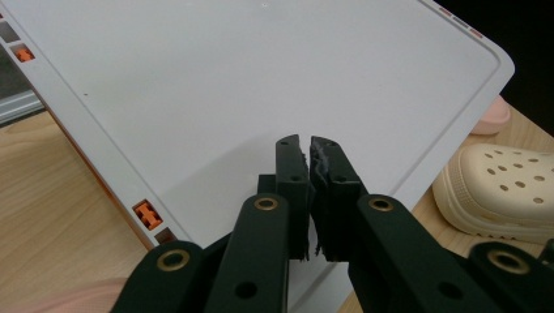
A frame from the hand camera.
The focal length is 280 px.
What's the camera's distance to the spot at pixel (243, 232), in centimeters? 6.0 centimeters.
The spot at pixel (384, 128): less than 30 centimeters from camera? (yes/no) Yes.
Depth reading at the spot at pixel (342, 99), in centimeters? 13.9 centimeters.
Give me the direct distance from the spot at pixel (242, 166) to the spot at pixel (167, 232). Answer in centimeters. 3.5 centimeters.
